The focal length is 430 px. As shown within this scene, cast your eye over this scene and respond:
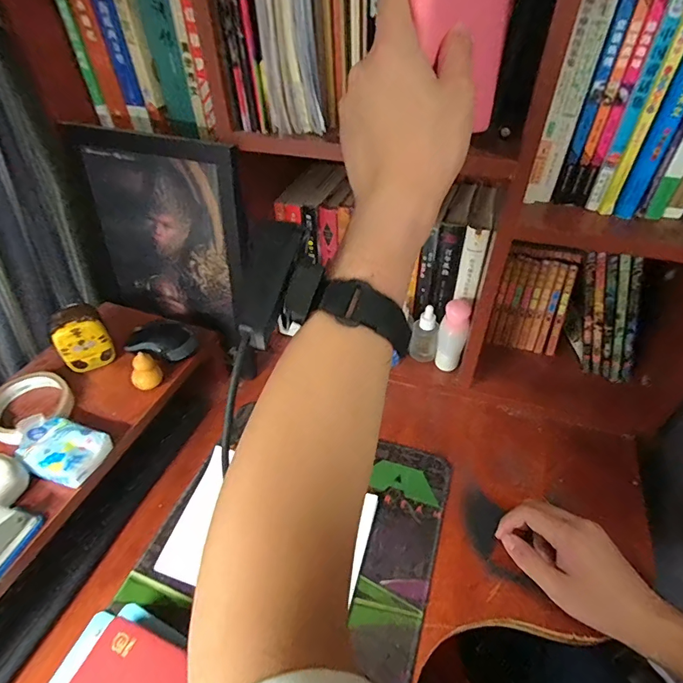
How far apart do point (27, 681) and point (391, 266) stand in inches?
20.50

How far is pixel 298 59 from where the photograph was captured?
40.7cm

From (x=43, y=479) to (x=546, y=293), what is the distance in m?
0.636

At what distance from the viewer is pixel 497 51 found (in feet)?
1.154

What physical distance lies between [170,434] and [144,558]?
0.160m

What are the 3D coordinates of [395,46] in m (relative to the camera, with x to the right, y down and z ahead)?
(0.033, -0.179, 0.259)

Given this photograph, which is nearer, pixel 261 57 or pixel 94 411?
pixel 261 57

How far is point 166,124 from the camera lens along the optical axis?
54.6 centimetres

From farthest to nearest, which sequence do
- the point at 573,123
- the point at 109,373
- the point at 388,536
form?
the point at 109,373 > the point at 388,536 > the point at 573,123

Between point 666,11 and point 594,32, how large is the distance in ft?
0.159

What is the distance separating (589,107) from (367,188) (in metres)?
0.269

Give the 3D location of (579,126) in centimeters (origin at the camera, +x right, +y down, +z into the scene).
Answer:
(22.7, -20.6, 40.8)

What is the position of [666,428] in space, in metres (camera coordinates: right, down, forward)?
(0.410, 0.110, 0.538)

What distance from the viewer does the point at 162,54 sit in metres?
0.496

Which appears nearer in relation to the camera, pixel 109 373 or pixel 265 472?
pixel 265 472

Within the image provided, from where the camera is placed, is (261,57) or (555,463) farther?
(555,463)

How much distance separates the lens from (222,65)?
42.2 centimetres

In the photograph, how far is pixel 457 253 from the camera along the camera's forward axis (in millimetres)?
554

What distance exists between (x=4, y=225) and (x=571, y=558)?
692mm

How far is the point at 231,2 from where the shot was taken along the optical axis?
38.3 cm

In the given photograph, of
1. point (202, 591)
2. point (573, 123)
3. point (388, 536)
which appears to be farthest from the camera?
point (388, 536)

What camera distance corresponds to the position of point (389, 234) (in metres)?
0.252

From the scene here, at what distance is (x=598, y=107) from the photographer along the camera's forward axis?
1.286 ft
